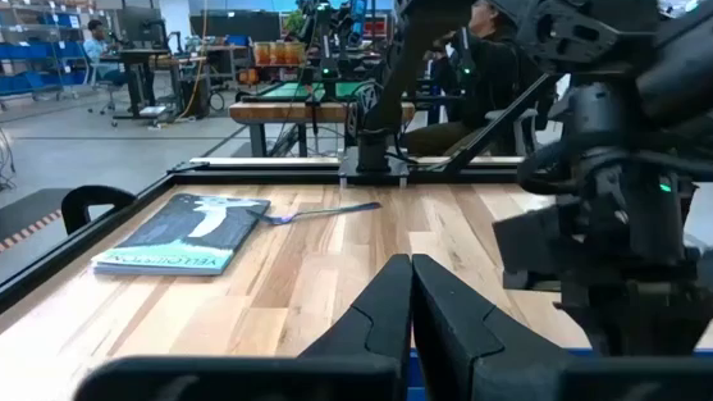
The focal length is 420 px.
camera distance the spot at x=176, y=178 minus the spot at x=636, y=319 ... 56.1 cm
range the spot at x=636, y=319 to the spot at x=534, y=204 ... 47.1 cm
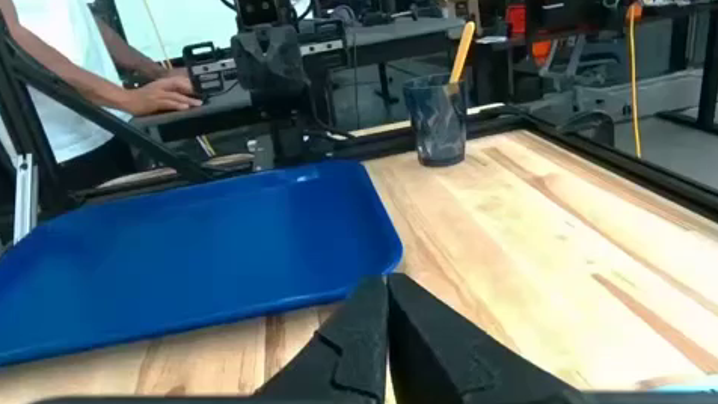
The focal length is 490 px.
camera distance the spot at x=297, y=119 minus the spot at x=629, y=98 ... -317.8 cm
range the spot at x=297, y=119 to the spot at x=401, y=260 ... 34.5 cm
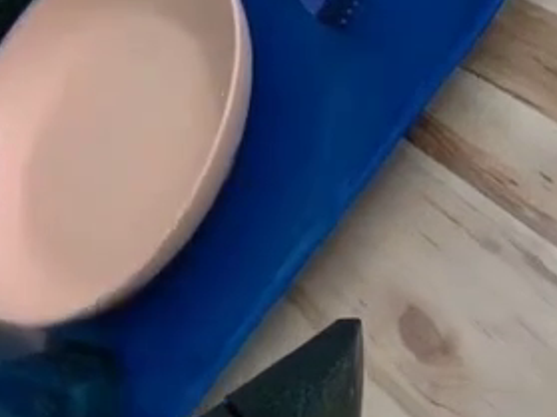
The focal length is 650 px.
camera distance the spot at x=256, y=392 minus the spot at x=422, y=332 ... -20.2 cm
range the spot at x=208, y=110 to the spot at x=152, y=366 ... 14.7 cm
